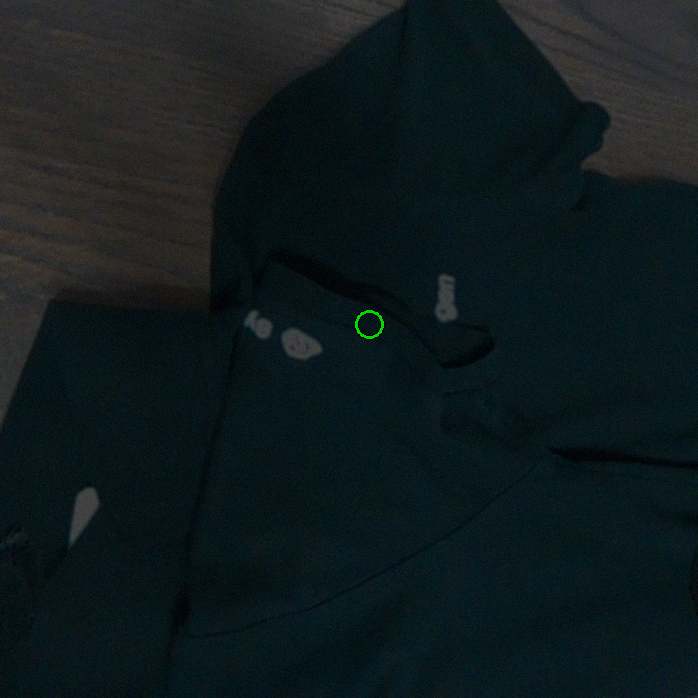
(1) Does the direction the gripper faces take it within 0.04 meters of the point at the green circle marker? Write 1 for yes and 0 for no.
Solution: 0
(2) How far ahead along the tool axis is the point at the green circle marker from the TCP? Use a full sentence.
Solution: In the gripper's forward direction, the gap from the tips to the point at the green circle marker measures 0.237 meters.
